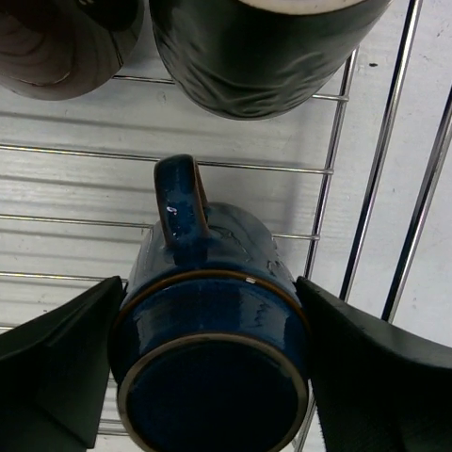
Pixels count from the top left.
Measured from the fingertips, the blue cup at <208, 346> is 6.2cm away.
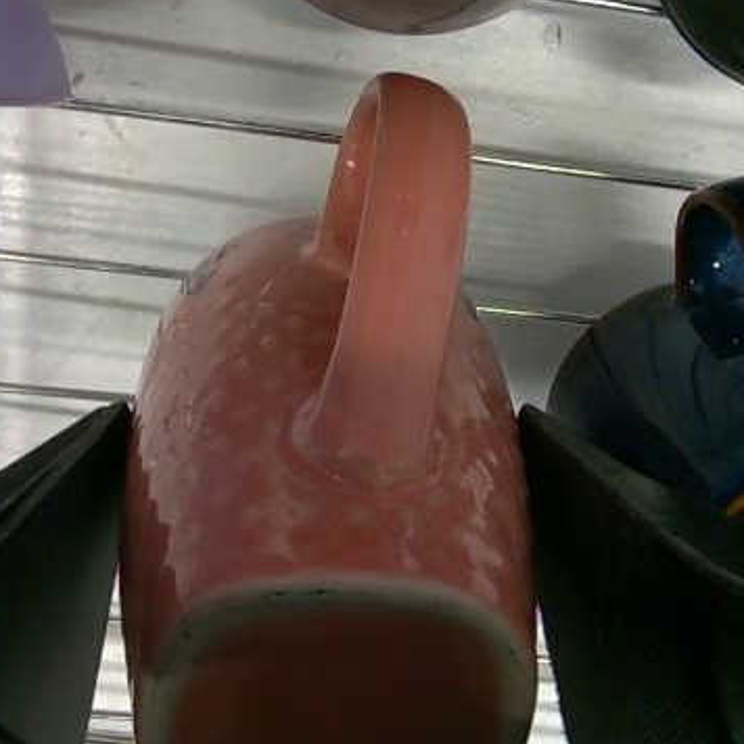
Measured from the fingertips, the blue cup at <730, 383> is 6.8cm away.
